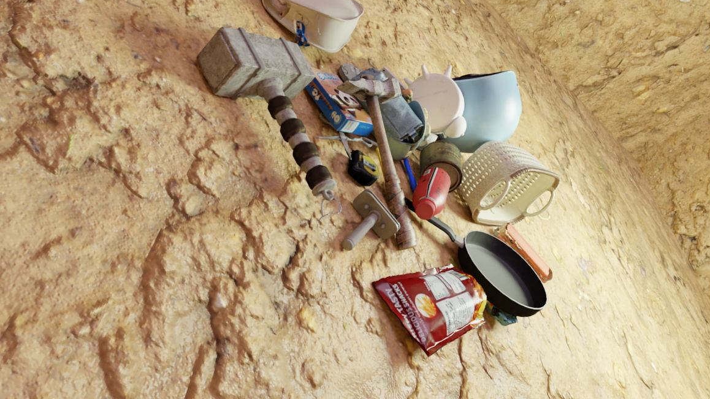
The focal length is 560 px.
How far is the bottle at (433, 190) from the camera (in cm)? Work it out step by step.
Opposite edges: (440, 167), (423, 219)
Actual size across the line of sight ≈ 10.3 cm
Size in the image = √((440 - 423)² + (219 - 167)²) = 55 px
Depth = focal length × actual size / size in the image = 560 × 10.3 / 55 = 104.9 cm
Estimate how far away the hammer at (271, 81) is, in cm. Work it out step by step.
Opposite edges: (197, 56), (335, 198)
Actual size across the line of sight ≈ 30.8 cm
Size in the image = √((335 - 197)² + (198 - 56)²) = 198 px
Depth = focal length × actual size / size in the image = 560 × 30.8 / 198 = 87.1 cm
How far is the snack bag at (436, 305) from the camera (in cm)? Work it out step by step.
Opposite edges: (381, 278), (438, 350)
Actual size across the line of sight ≈ 14.9 cm
Size in the image = √((438 - 381)² + (350 - 278)²) = 92 px
Depth = focal length × actual size / size in the image = 560 × 14.9 / 92 = 90.7 cm
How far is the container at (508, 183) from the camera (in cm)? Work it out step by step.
Opposite edges: (461, 184), (558, 183)
Actual size across the line of sight ≈ 22.7 cm
Size in the image = √((558 - 461)² + (184 - 183)²) = 97 px
Depth = focal length × actual size / size in the image = 560 × 22.7 / 97 = 131.1 cm
